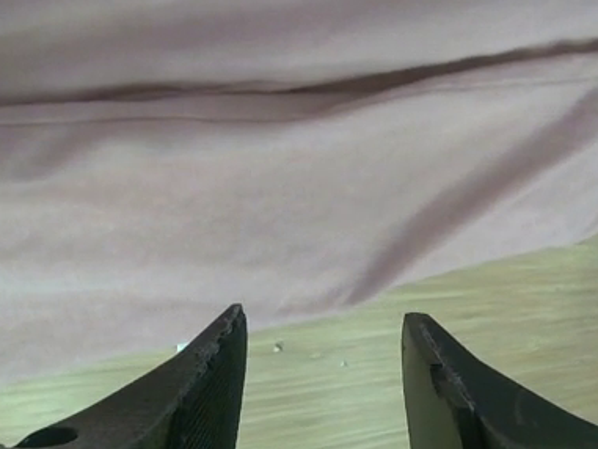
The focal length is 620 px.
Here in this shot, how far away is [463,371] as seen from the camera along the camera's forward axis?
100mm

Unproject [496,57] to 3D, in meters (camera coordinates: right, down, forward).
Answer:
(0.078, -0.066, 0.239)

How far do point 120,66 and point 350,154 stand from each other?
0.09 m

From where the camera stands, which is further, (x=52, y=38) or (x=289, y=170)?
(x=289, y=170)

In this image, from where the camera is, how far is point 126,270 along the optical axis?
219 mm

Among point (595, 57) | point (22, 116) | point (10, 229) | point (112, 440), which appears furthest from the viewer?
point (595, 57)

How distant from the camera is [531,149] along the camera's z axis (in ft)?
0.84

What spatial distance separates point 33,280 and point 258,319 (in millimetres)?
86

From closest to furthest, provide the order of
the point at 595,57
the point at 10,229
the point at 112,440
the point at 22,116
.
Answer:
1. the point at 112,440
2. the point at 22,116
3. the point at 10,229
4. the point at 595,57

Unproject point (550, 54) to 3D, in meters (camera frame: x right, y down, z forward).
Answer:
(0.104, -0.070, 0.249)

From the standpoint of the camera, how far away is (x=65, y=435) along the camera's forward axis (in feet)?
0.25

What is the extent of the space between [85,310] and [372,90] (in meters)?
0.13

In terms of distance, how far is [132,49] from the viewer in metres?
0.18

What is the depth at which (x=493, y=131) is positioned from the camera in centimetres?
24.8

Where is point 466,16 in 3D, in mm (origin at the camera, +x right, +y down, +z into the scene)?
(62, -76, 224)

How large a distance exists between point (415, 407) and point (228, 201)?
12.3 cm

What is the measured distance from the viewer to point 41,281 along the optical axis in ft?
0.69

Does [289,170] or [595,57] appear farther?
[595,57]

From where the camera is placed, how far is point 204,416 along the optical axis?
0.09 m

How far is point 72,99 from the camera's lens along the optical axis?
182 mm

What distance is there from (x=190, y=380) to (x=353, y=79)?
14.8cm

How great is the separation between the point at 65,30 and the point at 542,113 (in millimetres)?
184

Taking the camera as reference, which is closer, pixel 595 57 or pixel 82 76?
pixel 82 76
